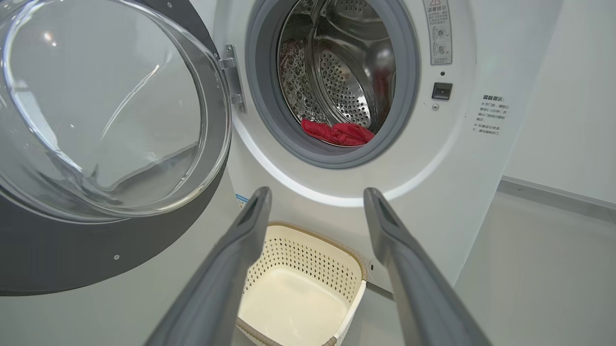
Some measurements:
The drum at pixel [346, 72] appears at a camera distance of 70.3 cm.
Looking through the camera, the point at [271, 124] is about 48.2 cm away.
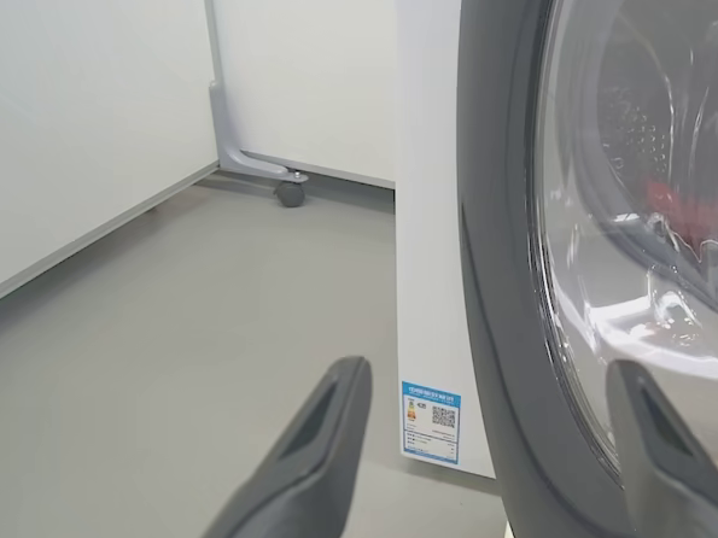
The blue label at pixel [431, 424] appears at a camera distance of 59.7 cm.
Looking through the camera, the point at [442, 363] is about 55.4 cm away.
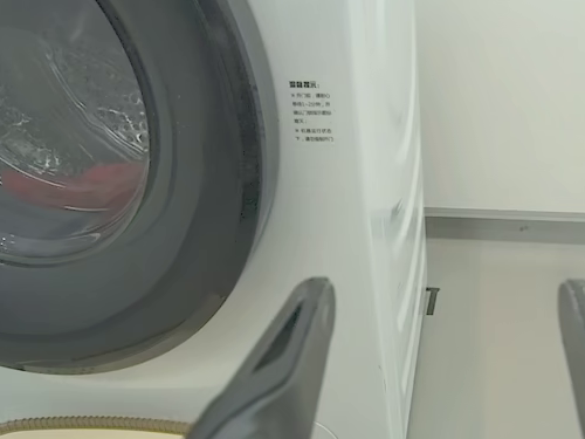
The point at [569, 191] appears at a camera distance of 93.7 cm.
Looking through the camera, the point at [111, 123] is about 52.9 cm away.
